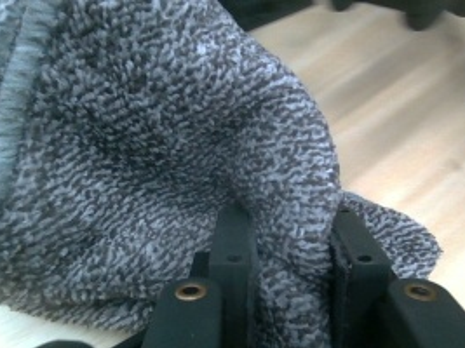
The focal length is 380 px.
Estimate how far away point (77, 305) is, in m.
0.09
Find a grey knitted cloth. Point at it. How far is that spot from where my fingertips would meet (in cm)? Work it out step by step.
Where the fingertips would meet: pixel (279, 234), depth ≈ 11.4 cm
Grey knitted cloth: pixel (140, 148), depth ≈ 8.8 cm
Forward = object depth − fingertip depth = 8.8 − 11.4 = -2.6 cm
Right of the fingertips ≈ -3.5 cm
Down from the fingertips ≈ -2.2 cm
Total distance = √(forward² + right² + down²) = √((-2.6)² + (-3.5)² + (-2.2)²) = 4.9 cm
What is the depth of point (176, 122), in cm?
8.6
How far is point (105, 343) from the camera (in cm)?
9.1
